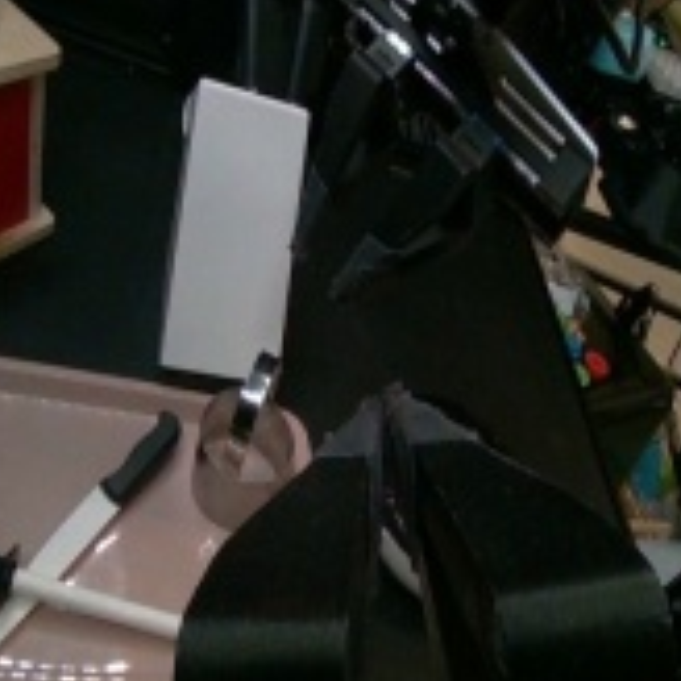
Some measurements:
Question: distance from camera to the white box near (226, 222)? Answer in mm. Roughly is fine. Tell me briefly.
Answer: That's 415 mm.

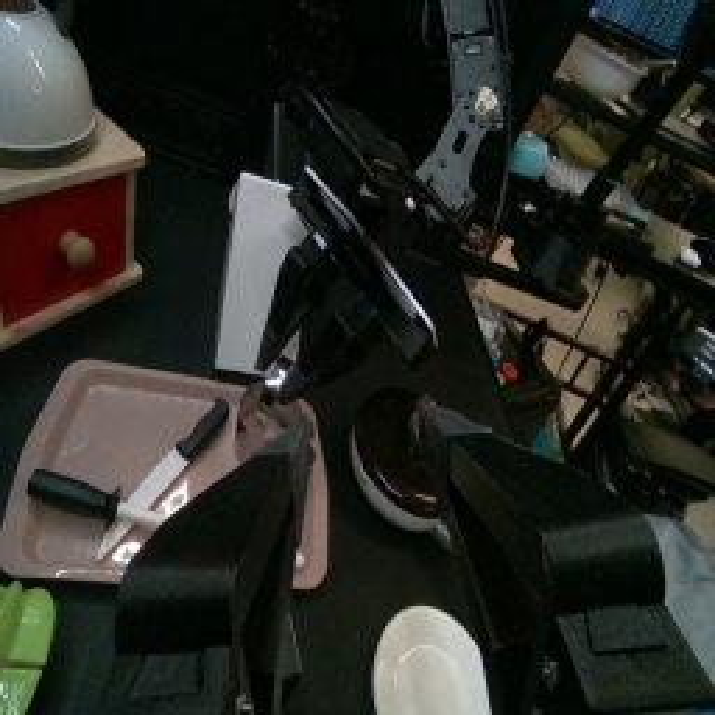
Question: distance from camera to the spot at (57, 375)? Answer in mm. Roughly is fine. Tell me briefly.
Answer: That's 360 mm.

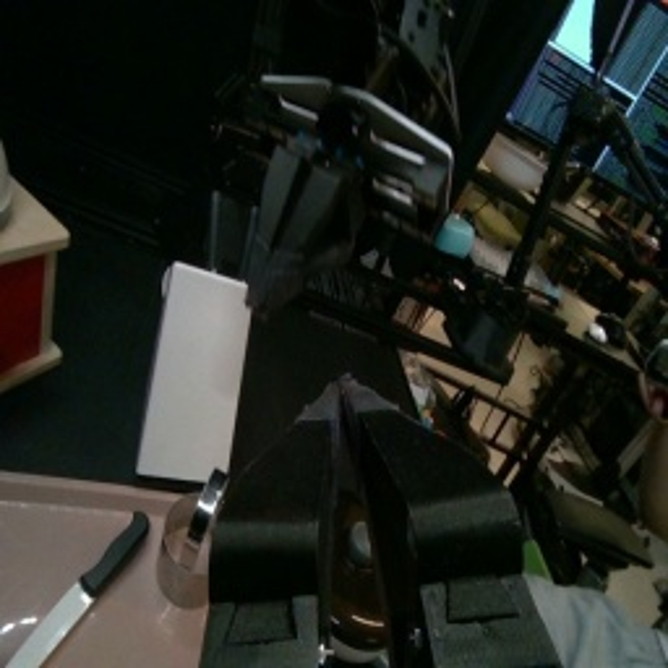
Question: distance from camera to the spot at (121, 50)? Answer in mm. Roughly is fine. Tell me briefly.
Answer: That's 541 mm.

